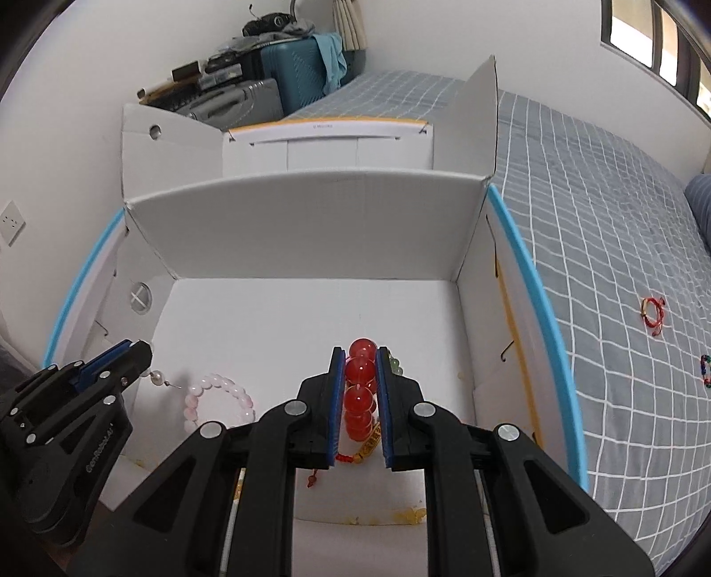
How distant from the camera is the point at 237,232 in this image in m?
0.22

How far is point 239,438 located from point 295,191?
17.3cm

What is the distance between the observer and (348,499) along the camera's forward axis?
154mm

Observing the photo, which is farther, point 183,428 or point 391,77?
point 391,77

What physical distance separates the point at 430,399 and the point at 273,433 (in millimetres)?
164

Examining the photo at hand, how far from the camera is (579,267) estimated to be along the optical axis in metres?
0.28

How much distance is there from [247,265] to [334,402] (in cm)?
21.6

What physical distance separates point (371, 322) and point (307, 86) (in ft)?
2.91

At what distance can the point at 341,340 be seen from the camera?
23.3cm

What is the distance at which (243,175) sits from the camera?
0.600 ft

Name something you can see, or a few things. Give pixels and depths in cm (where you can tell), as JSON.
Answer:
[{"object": "box", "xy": [311, 222], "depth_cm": 21.6}, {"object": "red cord bracelet", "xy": [653, 311]}, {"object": "pink bead bracelet", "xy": [218, 400]}, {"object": "multicoloured bracelet", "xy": [704, 361]}, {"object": "grey checked cover", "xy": [600, 222]}, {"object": "red bead bracelet", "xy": [359, 391]}]

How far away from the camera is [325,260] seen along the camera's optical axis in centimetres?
25.2

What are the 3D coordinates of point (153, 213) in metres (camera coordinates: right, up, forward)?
(-0.200, 0.072, 0.199)

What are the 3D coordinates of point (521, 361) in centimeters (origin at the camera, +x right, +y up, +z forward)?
(8.8, -4.1, 13.0)

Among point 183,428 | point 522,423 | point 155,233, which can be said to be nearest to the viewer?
point 522,423

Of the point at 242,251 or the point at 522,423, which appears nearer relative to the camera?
the point at 522,423

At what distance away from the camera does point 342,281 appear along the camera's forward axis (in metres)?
0.27

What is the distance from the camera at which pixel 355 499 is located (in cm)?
15.4
